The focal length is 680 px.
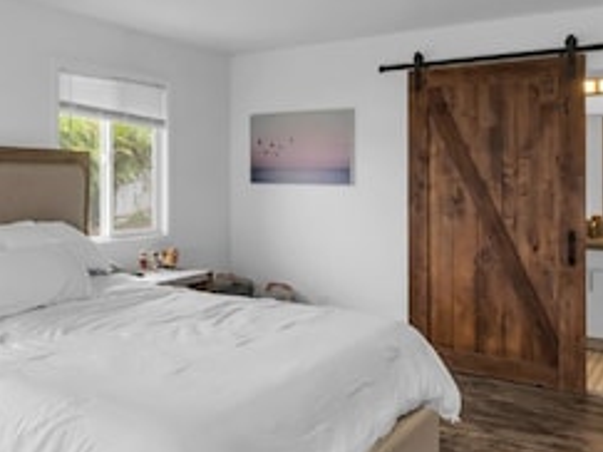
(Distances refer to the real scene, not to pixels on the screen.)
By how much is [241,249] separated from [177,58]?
1.78 meters

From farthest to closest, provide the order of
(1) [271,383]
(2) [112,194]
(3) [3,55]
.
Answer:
1. (2) [112,194]
2. (3) [3,55]
3. (1) [271,383]

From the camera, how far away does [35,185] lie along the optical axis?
12.7 ft

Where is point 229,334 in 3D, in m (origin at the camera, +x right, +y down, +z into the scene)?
(-0.31, 0.43, 2.75)

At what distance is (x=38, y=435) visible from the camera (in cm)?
172

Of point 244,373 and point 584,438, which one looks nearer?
point 244,373

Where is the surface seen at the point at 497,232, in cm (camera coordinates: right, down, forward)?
(127, 4, 527)

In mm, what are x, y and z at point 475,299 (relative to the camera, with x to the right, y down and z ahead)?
(1139, 516, 5347)

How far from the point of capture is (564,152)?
508 cm

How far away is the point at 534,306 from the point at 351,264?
1.28 meters

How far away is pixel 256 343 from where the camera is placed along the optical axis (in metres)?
2.59

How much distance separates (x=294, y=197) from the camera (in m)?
5.87

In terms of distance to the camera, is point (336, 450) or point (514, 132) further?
point (514, 132)

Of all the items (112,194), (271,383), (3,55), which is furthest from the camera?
(112,194)

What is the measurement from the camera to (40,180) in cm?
390

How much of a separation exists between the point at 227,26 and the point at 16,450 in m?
3.76

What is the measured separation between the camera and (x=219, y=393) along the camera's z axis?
201 centimetres

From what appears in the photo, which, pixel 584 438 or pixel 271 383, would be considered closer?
pixel 271 383

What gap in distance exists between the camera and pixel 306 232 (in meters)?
5.83

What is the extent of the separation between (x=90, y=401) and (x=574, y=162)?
406 cm

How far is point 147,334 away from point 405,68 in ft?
11.2

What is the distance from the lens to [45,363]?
2.15m

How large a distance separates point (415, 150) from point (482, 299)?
45.6 inches
